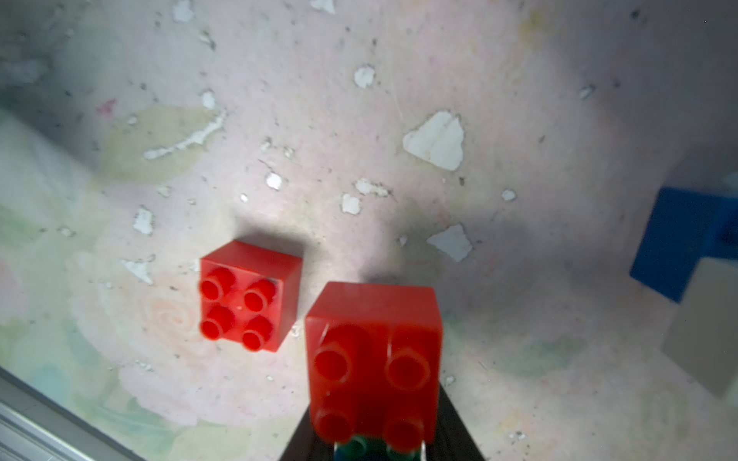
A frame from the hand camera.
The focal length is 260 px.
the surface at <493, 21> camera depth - 8.0 cm
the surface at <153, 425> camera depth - 15.3 cm
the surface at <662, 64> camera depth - 7.8 cm
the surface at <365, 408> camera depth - 6.3 cm
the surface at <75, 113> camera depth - 10.5 cm
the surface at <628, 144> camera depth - 8.5 cm
